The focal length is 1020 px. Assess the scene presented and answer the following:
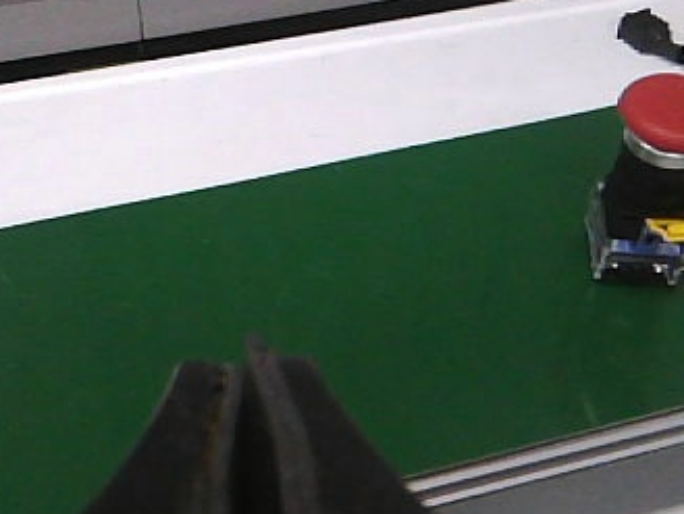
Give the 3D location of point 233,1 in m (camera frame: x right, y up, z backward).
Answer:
(-0.062, 0.149, -0.583)

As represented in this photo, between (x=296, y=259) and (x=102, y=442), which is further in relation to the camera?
(x=296, y=259)

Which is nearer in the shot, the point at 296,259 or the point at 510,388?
the point at 510,388

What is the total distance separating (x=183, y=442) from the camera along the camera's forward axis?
3.77 inches

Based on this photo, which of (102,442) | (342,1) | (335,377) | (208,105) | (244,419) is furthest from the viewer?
(342,1)

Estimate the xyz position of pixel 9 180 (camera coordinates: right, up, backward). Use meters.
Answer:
(-0.173, 0.040, -0.517)

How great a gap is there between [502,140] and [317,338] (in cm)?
13.4

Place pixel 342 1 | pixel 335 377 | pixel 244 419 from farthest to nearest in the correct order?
pixel 342 1 > pixel 335 377 > pixel 244 419

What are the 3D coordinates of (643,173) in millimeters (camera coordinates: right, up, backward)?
(102, 29, -362)

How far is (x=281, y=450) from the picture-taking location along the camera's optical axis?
9.5cm

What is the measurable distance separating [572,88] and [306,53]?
152mm

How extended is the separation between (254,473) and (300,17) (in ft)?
1.720

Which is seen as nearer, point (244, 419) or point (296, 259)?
point (244, 419)

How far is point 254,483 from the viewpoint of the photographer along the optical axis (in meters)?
0.110

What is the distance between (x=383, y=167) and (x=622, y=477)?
150 millimetres

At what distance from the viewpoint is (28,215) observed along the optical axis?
0.502 meters

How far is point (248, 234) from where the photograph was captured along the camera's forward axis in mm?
407

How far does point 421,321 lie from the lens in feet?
1.249

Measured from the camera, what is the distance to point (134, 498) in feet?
0.279

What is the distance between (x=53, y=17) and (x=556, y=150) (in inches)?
11.36

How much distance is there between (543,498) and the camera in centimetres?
38.3

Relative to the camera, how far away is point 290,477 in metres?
0.090
